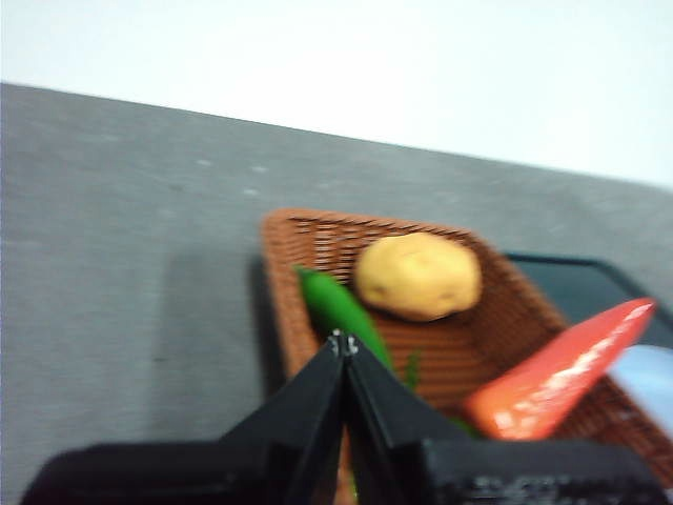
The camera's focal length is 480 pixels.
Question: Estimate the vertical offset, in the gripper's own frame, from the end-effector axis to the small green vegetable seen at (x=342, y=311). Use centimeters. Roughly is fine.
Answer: 7 centimeters down

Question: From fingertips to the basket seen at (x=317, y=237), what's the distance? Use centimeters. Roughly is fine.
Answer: ~24 centimeters

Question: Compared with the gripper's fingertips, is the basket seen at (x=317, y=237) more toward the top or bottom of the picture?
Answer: top

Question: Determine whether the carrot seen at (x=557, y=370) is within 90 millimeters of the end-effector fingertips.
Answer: no

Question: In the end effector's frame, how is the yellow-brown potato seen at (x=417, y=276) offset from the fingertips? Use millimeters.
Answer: 51 millimeters right, 60 millimeters down and 191 millimeters forward

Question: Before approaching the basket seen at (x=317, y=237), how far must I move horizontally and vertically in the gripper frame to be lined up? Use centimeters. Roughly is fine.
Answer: 2 centimeters left and 5 centimeters down

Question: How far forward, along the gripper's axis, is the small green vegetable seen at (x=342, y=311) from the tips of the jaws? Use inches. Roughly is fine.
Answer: ~6 inches

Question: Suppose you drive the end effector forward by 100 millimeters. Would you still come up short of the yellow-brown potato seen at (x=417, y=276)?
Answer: yes

